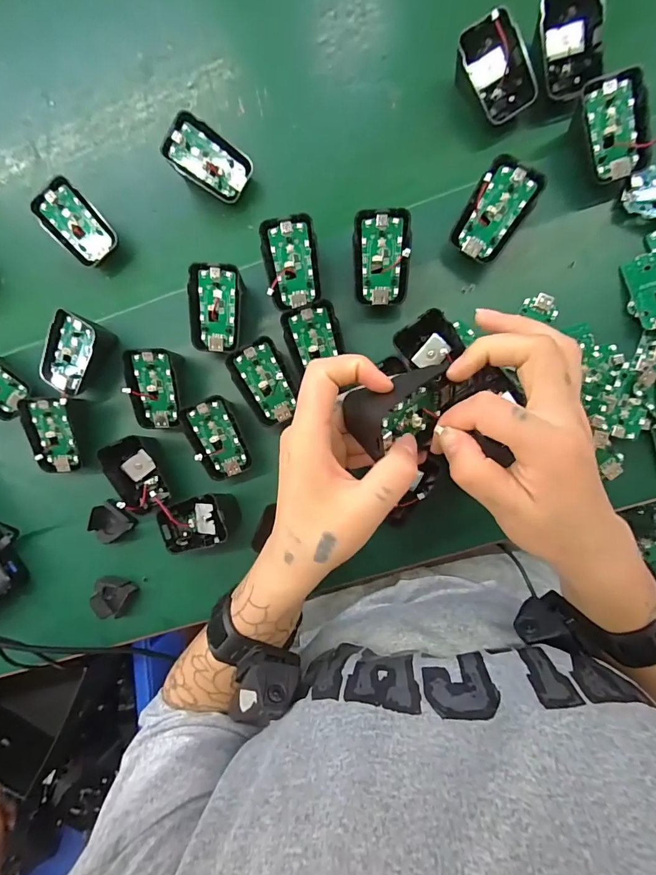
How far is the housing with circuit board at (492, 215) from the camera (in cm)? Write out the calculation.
Opposite edges: (524, 164), (466, 256)
Actual size ≈ 8.7 cm
Size in the image = √((524 - 466)² + (256 - 164)²) = 109 px
Focal length ≈ 410 px
Distance from the camera = focal length × actual size / size in the image = 410 × 8.7 / 109 = 32.7 cm
